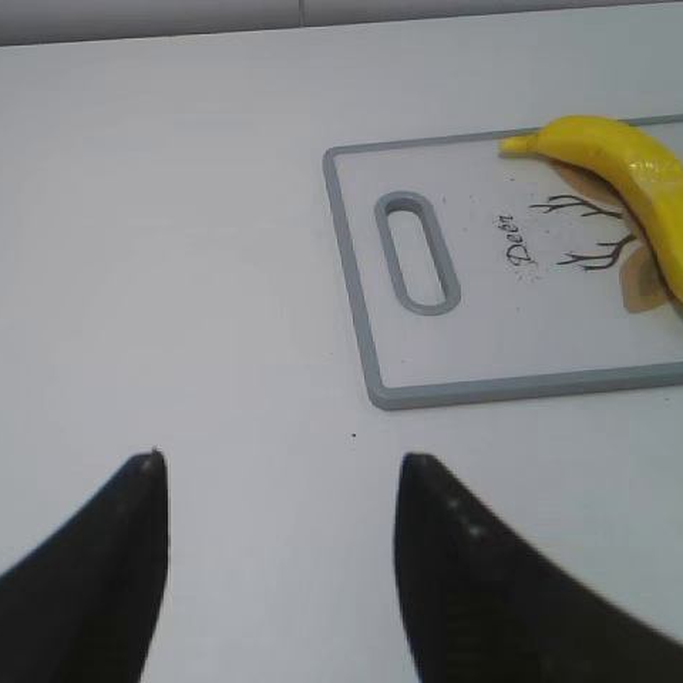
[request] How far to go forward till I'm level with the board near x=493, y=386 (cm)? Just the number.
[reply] 25.4
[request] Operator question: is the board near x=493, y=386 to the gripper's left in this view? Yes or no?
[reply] no
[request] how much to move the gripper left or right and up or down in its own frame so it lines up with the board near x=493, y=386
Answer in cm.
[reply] 12.2 right, 9.9 down
